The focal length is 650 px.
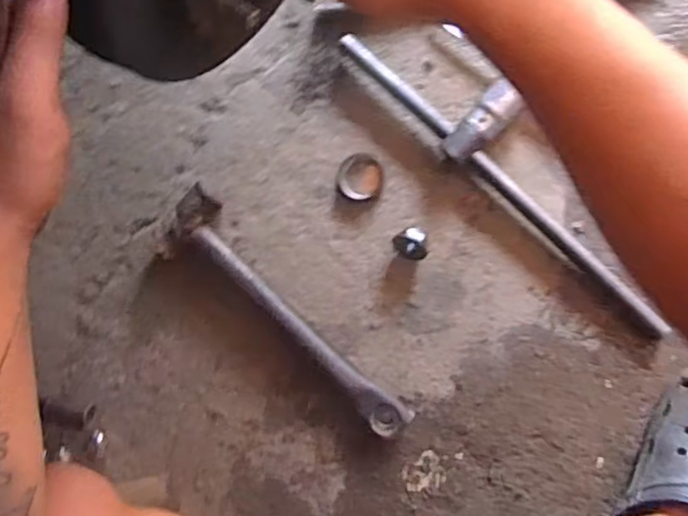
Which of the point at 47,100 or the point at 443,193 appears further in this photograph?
the point at 443,193

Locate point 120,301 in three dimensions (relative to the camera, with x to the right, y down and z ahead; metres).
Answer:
(-0.253, 0.050, 0.732)

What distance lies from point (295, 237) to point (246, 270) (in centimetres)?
7.0

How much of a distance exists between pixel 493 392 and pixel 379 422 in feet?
0.415

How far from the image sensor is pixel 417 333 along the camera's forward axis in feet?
2.309

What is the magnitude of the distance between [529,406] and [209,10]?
0.521 meters

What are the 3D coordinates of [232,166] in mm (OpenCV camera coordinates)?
(-127, -105, 738)

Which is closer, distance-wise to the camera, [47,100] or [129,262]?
[47,100]

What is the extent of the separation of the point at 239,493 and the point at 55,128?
0.545m

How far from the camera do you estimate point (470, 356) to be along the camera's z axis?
69.9 cm

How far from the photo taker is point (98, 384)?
74.7 cm

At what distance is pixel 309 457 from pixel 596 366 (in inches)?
12.81

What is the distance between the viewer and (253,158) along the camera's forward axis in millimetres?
736

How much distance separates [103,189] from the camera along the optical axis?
0.750 m

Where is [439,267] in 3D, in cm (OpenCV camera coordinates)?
(10.4, 1.0, 70.1)

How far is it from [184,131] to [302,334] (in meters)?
0.273

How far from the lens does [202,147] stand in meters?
0.743

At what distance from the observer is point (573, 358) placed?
68.9cm

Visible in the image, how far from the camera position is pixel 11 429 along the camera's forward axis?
29.7 centimetres

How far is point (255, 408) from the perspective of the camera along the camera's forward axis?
2.365ft

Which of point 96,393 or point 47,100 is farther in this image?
point 96,393
